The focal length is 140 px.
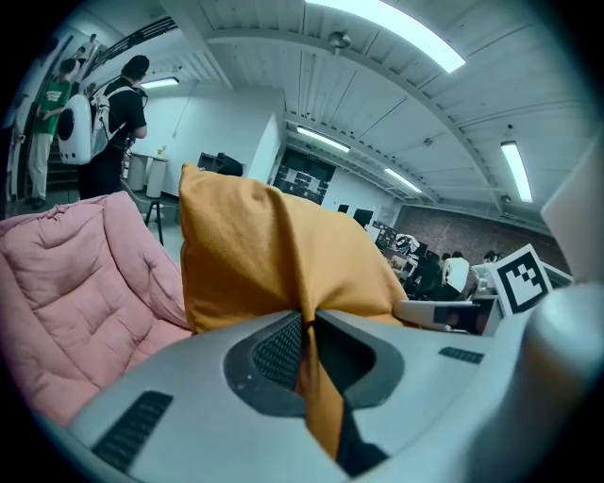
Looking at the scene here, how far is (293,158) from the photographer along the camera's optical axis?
417.8cm

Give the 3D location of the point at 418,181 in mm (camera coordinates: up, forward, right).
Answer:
(1640, 3125, 3129)

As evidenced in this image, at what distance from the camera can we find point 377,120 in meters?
1.82

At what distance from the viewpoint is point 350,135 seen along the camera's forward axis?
2654 millimetres

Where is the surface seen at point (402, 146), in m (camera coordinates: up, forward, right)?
(1.886, 2.192, 1.948)

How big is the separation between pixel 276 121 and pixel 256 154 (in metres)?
0.94

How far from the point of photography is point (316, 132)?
7.925ft

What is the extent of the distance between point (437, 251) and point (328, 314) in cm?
459.5

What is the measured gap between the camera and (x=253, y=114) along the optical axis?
188.8 centimetres

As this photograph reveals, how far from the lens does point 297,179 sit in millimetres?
4378

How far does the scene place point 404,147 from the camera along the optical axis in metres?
2.19

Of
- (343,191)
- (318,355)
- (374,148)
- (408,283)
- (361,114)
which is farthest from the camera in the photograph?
(343,191)

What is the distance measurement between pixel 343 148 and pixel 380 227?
6.452ft

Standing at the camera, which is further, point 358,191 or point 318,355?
point 358,191

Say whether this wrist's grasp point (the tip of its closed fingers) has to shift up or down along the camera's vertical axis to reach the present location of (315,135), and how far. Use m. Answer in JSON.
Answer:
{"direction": "up", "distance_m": 2.182}

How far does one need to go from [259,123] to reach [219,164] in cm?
98.1

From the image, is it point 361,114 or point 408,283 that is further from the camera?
point 408,283

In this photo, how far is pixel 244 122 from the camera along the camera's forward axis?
1.91m

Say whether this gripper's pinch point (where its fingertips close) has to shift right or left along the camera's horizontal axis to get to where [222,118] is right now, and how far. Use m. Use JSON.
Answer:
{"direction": "left", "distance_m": 1.454}

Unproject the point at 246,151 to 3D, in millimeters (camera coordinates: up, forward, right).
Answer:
(1516, 2070, -974)

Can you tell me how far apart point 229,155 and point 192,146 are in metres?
0.78

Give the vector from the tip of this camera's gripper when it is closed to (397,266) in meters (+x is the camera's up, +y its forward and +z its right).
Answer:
(-0.123, 0.763, 0.635)

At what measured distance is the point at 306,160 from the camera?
422.4cm

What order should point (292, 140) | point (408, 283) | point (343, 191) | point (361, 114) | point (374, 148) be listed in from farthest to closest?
point (343, 191) → point (292, 140) → point (374, 148) → point (408, 283) → point (361, 114)

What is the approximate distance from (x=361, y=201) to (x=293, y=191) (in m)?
2.28

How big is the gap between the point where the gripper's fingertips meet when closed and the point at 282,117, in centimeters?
362.2

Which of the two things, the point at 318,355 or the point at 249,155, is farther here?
the point at 249,155
